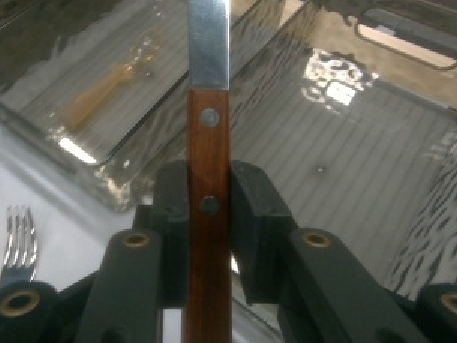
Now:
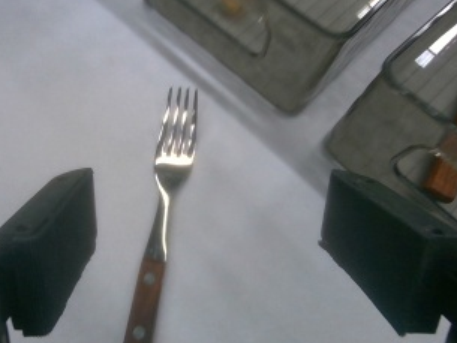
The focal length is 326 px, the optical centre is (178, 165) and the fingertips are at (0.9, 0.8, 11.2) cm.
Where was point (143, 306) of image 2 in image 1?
out of view
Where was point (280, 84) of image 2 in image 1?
[100, 192]
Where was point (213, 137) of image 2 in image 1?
[55, 243]
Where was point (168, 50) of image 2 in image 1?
[21, 169]
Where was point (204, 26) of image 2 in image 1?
[37, 150]
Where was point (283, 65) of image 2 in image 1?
[87, 181]
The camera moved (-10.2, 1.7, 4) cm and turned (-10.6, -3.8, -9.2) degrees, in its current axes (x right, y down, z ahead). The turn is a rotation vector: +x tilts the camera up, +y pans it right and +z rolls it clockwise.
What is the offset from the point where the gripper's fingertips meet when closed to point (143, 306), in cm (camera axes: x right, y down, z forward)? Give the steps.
Same point in image 1: out of view, so can't triangulate
Depth: about 17.3 cm
Right of the camera = (x - centre x) * depth / focal length = (143 - 178) * 17.3 / 326 = -1.9 cm
Down from the camera = (y - centre y) * depth / focal length = (306 - 165) * 17.3 / 326 = 7.5 cm
From the fingertips = (right, down, depth) - fingertips = (-1.9, 7.5, 17.3) - (0.9, 0.8, 11.2) = (-2.8, 6.7, 6.1) cm
Between the fingers? no
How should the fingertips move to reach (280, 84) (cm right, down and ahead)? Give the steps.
Same point in image 1: (100, 192)
Lens distortion: small
Without the rotation = (100, 192) rotated by (10.6, 3.8, 9.2) degrees = (124, 121)
Parallax in x = 124 - 280 = -156 px
Pixels from centre = 124 - 178 = -54 px
Depth = (focal length * move right - pixels from centre * move ahead) / parallax = (326 * (-10.2) - (-54) * 4) / (-156) = (-3325.2 - (-216)) / (-156) = -3109.2 / (-156) = 19.9 cm
Right of the camera = (x - centre x) * depth / focal length = (280 - 178) * 19.9 / 326 = 6.2 cm
Down from the camera = (y - centre y) * depth / focal length = (84 - 165) * 19.9 / 326 = -4.9 cm
From the fingertips = (right, down, depth) - fingertips = (6.2, -4.9, 19.9) - (0.9, 0.8, 11.2) = (5.3, -5.7, 8.7) cm
Between the fingers? no
